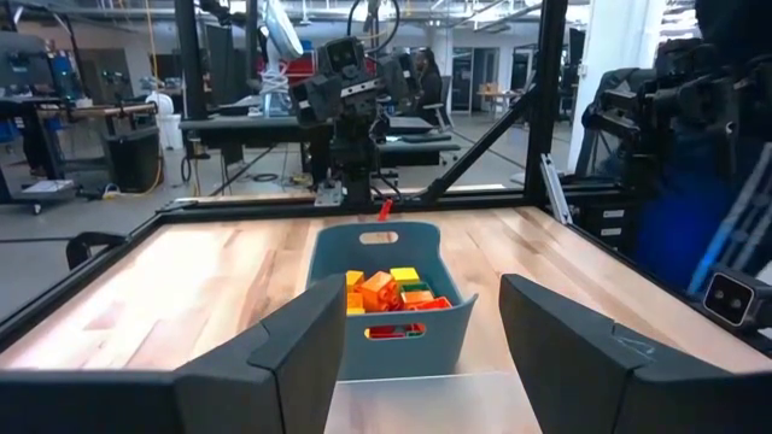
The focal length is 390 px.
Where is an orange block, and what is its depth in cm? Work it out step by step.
Location: (376, 289)
Edges: (363, 299), (396, 286)
Size in the image = sqrt((396 - 363)**2 + (299 - 286)**2) = 35 px
True size ~ 3.8 cm
Depth = focal length * true size / size in the image = 390 * 3.8 / 35 = 42.3 cm
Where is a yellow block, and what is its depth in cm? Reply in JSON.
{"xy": [355, 273], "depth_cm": 45.5}
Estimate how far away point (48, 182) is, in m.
4.05
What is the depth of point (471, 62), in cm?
466.4
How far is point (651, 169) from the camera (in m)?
0.81
